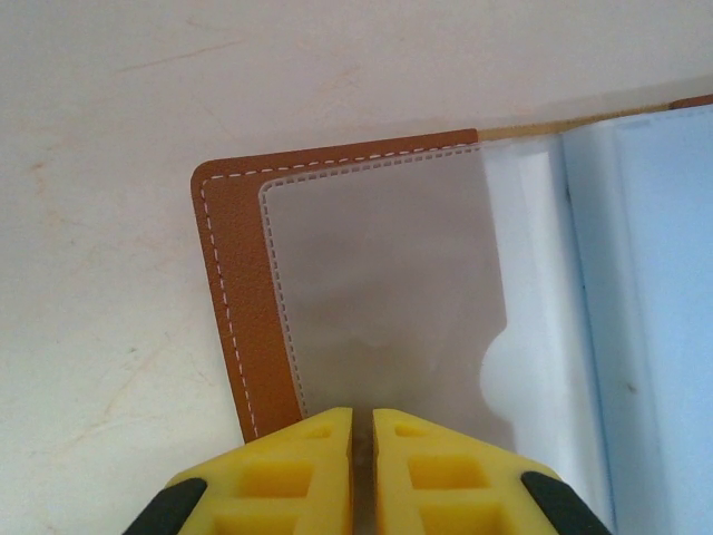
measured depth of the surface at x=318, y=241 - 3.7 inches
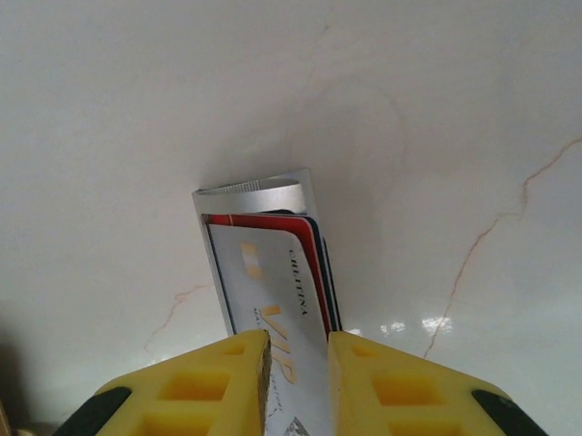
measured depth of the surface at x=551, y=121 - 5.2 inches
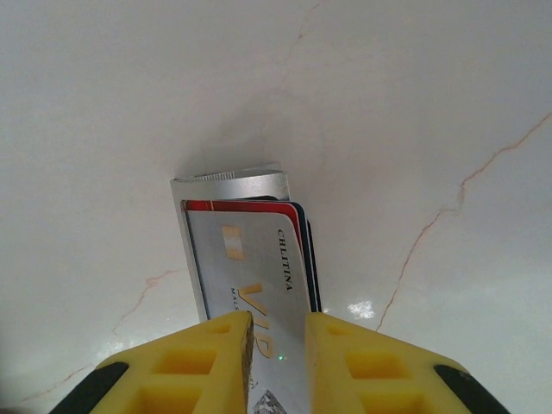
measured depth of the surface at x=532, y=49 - 5.4 inches
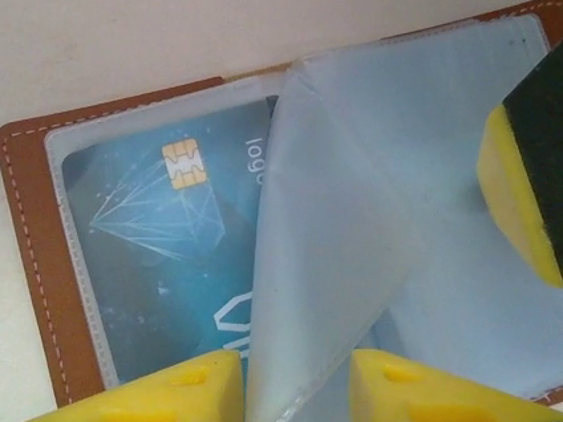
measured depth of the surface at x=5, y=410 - 5.1 inches
